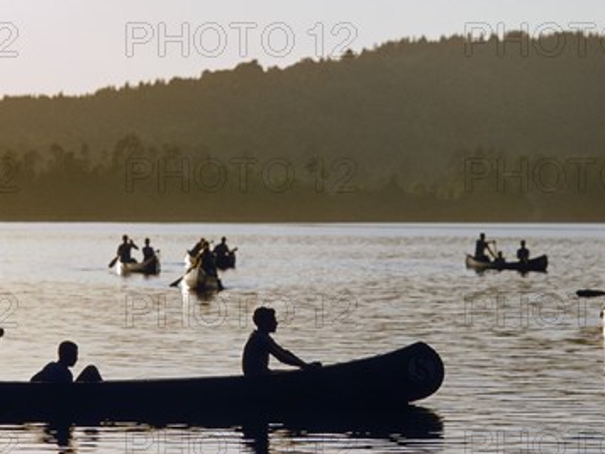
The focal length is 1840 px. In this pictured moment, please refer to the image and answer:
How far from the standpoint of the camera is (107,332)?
57.8m

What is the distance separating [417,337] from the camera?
190ft

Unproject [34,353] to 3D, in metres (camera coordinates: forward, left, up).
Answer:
(49.62, 7.21, -3.40)

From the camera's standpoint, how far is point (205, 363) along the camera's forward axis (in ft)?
152

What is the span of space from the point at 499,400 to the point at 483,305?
1607 inches

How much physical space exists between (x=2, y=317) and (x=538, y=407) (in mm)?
35336

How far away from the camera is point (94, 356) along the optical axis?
4885 centimetres

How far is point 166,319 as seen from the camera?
64.4 metres

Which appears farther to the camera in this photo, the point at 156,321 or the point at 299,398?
the point at 156,321

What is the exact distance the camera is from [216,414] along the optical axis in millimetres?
30563

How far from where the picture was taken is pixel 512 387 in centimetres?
3988

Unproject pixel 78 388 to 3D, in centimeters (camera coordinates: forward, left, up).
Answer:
(3049, 370, -268)

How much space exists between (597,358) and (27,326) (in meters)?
21.5

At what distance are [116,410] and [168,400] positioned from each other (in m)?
0.89

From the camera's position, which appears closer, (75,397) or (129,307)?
(75,397)

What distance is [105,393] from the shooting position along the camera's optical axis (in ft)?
100

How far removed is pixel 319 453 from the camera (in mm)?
27840

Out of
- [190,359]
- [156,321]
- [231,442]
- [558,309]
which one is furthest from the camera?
[558,309]

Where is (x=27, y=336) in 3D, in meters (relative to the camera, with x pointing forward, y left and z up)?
(56.55, 8.43, -3.36)

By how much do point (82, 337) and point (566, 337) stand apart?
48.9ft

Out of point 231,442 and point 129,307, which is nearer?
point 231,442

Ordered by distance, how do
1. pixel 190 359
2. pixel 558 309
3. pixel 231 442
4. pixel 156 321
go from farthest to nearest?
pixel 558 309, pixel 156 321, pixel 190 359, pixel 231 442

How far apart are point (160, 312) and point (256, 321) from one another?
39.1m
